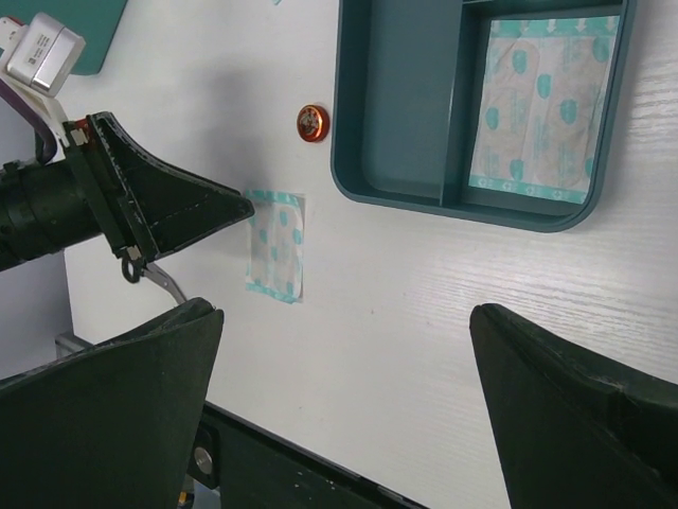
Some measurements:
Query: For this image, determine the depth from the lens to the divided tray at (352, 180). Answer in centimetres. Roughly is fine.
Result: 30 cm
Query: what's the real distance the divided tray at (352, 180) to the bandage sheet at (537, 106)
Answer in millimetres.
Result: 119 mm
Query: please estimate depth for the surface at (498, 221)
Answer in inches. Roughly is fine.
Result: 9 in
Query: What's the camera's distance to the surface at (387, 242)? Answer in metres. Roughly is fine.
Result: 0.31 m
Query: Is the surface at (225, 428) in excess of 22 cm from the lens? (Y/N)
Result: Y
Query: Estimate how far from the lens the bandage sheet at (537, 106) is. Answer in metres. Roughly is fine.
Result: 0.23 m
